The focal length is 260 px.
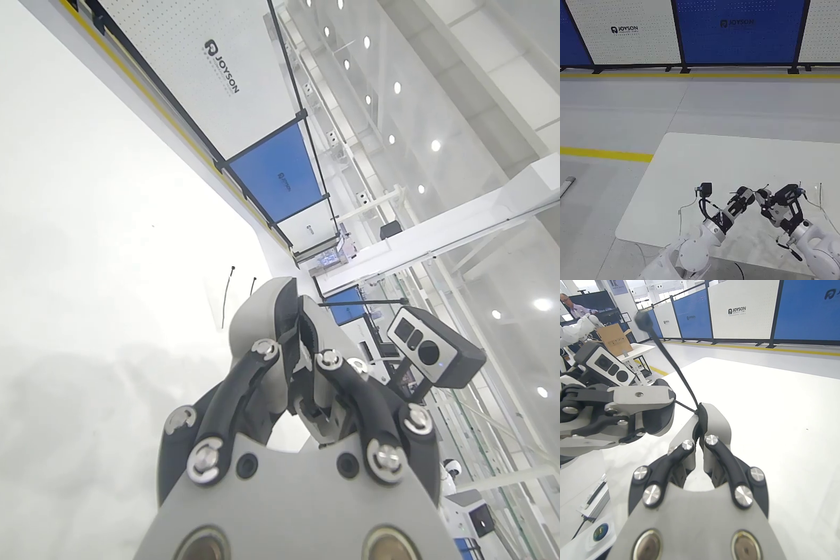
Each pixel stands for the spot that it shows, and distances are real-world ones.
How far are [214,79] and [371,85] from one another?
4.19m

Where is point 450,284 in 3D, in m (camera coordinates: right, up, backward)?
(3.072, -0.078, -4.131)

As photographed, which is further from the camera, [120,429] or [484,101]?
[484,101]

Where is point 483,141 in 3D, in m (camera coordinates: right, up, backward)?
(2.485, 1.690, -2.827)

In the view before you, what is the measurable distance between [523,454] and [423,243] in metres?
3.98

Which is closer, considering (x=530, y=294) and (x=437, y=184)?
(x=530, y=294)

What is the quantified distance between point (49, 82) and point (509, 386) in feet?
17.45

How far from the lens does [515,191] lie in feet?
7.00

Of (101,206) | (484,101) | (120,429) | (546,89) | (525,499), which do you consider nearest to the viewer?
(120,429)

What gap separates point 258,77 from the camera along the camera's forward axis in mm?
1812

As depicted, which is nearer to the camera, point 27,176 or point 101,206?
point 27,176

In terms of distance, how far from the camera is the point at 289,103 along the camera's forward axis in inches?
79.92

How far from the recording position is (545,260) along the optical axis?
8.074 feet

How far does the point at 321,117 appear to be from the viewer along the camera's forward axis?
17.219 feet

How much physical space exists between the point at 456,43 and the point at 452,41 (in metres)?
0.07

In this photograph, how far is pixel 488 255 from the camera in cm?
333.0

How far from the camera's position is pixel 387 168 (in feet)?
16.47

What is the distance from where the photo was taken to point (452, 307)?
4.27 metres

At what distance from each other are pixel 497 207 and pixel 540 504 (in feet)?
14.99

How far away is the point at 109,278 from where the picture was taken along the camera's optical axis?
0.24 meters

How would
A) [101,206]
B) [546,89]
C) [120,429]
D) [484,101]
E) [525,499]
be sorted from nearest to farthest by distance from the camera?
[120,429], [101,206], [546,89], [484,101], [525,499]

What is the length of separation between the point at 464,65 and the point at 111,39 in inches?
142.30

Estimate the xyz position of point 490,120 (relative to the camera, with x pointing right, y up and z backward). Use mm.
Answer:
(2417, 1847, -2660)
